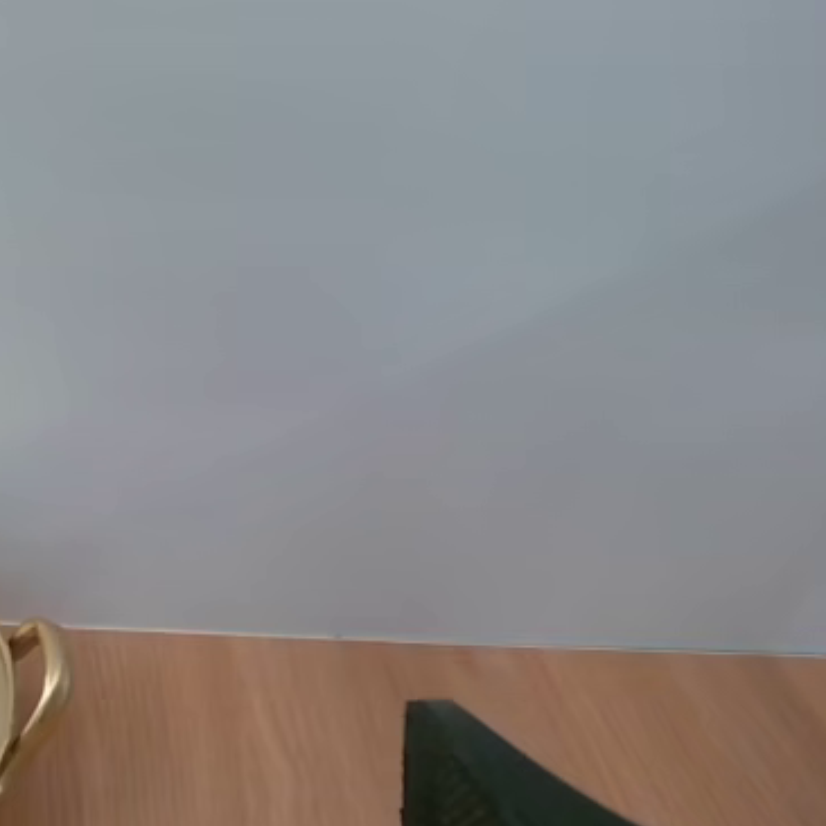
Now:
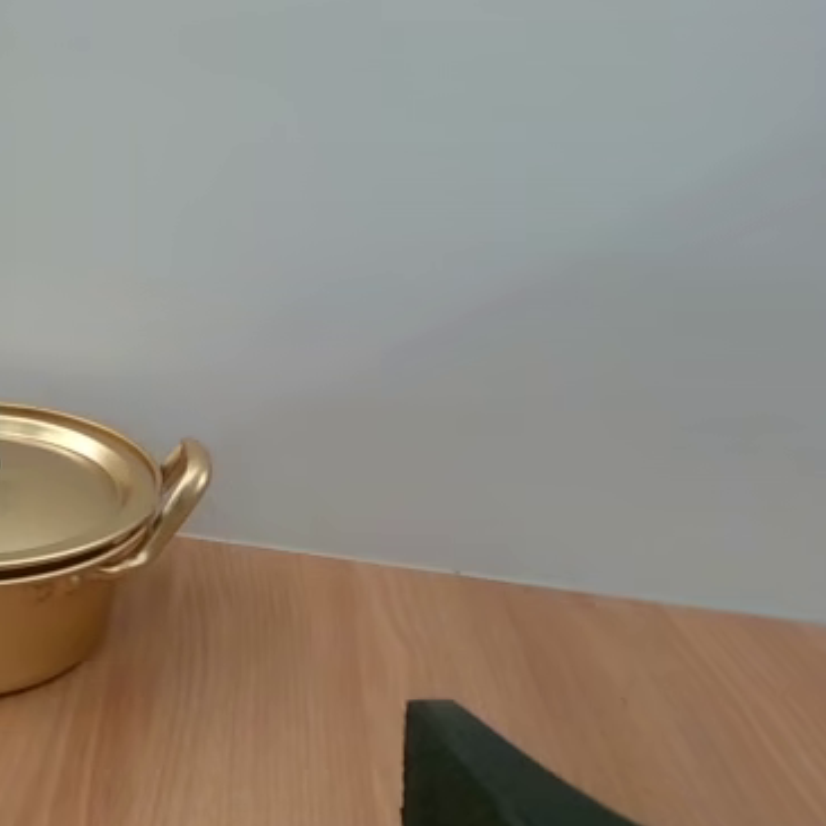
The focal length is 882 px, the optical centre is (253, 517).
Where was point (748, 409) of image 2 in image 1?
[636, 480]
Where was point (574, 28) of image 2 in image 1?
[480, 106]
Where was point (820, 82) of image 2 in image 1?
[749, 168]
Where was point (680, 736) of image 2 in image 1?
out of view
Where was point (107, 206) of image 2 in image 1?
out of view
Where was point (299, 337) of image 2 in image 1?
[156, 440]
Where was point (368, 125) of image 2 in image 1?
[228, 218]
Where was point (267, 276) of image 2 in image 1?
[113, 381]
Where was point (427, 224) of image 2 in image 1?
[302, 323]
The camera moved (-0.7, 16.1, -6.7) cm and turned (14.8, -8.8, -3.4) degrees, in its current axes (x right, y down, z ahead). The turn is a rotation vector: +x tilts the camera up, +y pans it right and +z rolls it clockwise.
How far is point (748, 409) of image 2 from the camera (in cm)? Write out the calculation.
Same point in image 1: (636, 480)
Lens distortion: small
Without the rotation = (636, 480) rotated by (-14.8, 8.8, 3.4) degrees = (819, 748)
Shift in y = 748 - 409 = 339 px
Pixels from centre = 748 - 517 = 231 px
Depth = (focal length * move down - pixels from centre * move ahead) / shift = (882 * 16.1 - 231 * (-6.7)) / 339 = (14200.2 - (-1547.7)) / 339 = 15747.9 / 339 = 46.5 cm
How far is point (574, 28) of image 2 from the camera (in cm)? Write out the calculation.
Same point in image 1: (480, 106)
Lens distortion: small
Without the rotation = (480, 106) rotated by (-14.8, 8.8, 3.4) degrees = (624, 362)
Shift in y = 362 - 28 = 334 px
Pixels from centre = 362 - 517 = -155 px
Depth = (focal length * move down - pixels from centre * move ahead) / shift = (882 * 16.1 - (-155) * (-6.7)) / 334 = (14200.2 - 1038.5) / 334 = 13161.7 / 334 = 39.4 cm
